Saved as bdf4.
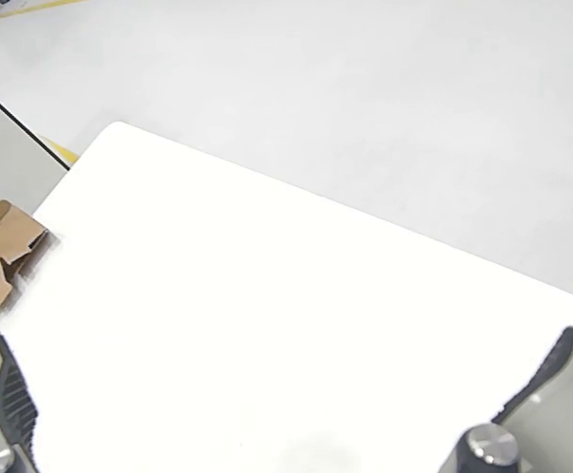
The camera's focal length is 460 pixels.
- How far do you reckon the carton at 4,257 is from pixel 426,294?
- 23 inches
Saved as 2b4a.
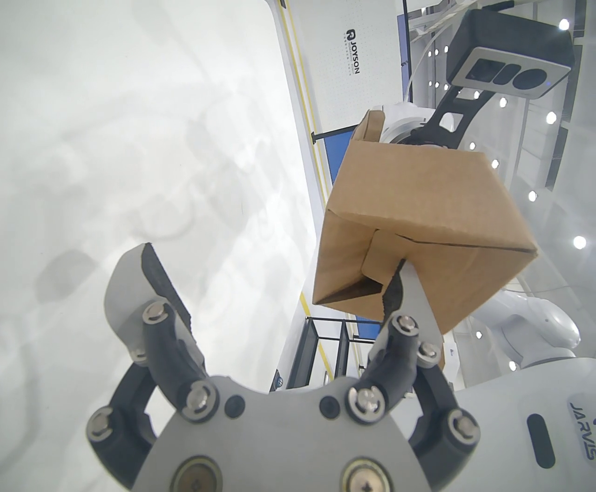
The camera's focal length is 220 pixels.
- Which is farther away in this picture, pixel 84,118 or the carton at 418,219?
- pixel 84,118
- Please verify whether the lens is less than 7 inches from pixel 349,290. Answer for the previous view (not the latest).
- no
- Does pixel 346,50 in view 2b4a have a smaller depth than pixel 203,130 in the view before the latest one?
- no
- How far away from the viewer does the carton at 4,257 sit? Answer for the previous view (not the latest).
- 24 inches
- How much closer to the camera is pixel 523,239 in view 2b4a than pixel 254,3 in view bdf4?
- 87 inches
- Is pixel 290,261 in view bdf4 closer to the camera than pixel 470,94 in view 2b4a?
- no
